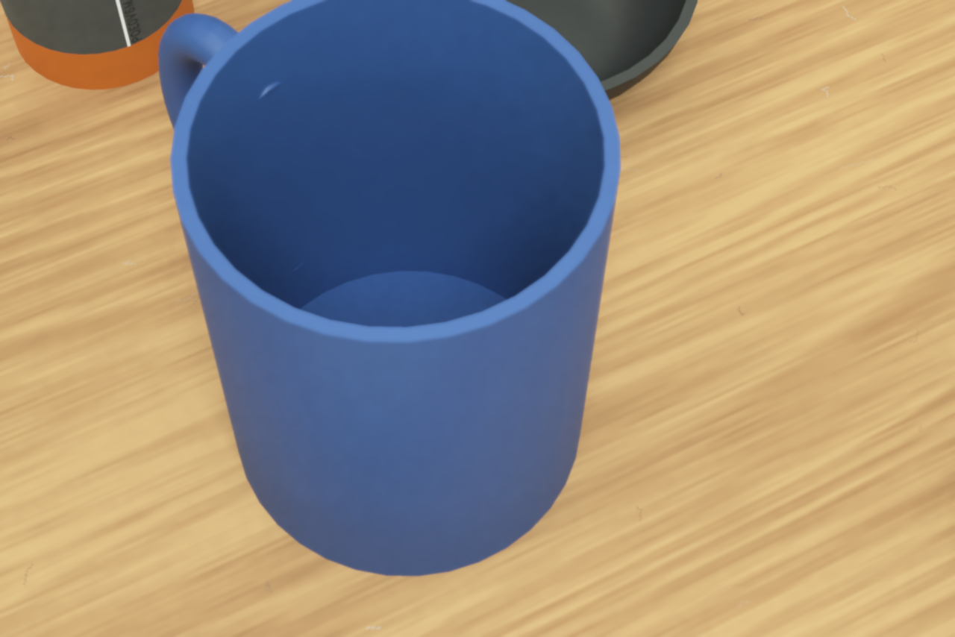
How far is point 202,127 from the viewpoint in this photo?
12.43 inches

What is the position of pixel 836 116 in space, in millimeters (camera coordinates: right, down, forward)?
(98, -55, 448)

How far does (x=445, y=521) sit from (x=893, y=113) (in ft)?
0.602

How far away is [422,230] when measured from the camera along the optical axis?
0.399 metres

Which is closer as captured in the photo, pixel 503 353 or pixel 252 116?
pixel 503 353

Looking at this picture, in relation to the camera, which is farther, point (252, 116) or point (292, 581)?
point (292, 581)

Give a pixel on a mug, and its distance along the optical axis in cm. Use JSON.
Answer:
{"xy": [395, 228], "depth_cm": 39.8}

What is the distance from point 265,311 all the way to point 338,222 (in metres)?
0.104

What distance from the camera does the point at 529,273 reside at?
1.287ft

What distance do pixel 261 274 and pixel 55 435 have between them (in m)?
0.066

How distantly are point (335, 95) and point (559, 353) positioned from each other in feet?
0.258

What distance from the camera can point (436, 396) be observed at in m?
0.303

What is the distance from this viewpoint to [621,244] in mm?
425

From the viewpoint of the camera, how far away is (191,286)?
417 millimetres

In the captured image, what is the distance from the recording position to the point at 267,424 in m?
0.333

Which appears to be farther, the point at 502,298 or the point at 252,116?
the point at 502,298

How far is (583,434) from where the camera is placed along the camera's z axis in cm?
39.7

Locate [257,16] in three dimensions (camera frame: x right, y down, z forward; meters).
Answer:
(-0.062, -0.085, 0.463)
